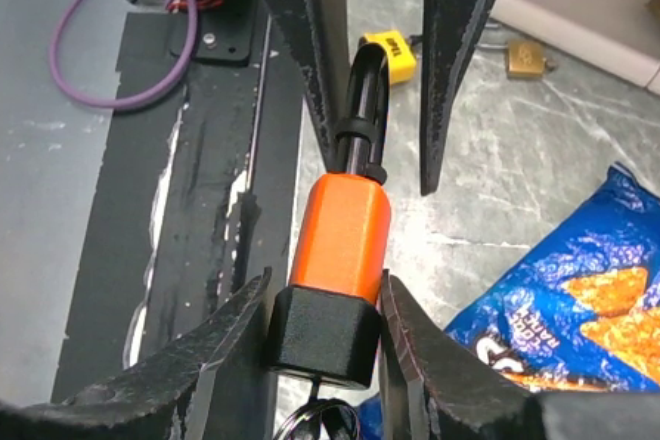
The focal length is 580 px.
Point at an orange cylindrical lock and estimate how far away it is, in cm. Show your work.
Pixel: (344, 229)
Endpoints: (333, 291), (357, 176)
Size in pixels = √((357 - 333)² + (291 - 176)²) = 117 px
Physical size ≈ 2.5 cm
Depth = focal length × physical size / size in pixels = 580 × 2.5 / 117 = 12.4 cm
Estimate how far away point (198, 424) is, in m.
0.069
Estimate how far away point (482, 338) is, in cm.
40.8
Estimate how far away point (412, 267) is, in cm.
45.3
